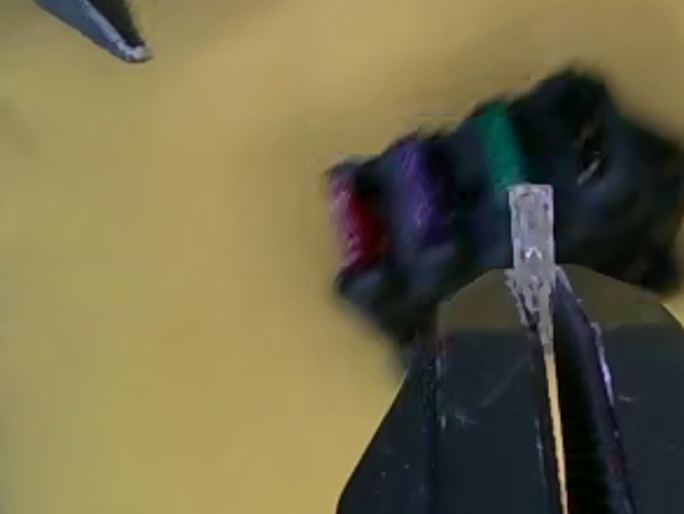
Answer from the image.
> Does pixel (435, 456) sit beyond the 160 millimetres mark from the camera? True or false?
false
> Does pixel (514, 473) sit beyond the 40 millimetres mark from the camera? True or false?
true
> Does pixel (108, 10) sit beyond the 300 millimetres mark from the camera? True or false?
false
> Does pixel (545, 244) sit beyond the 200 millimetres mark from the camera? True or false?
false
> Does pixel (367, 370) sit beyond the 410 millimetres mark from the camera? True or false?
false
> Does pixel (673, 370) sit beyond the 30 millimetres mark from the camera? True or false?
true
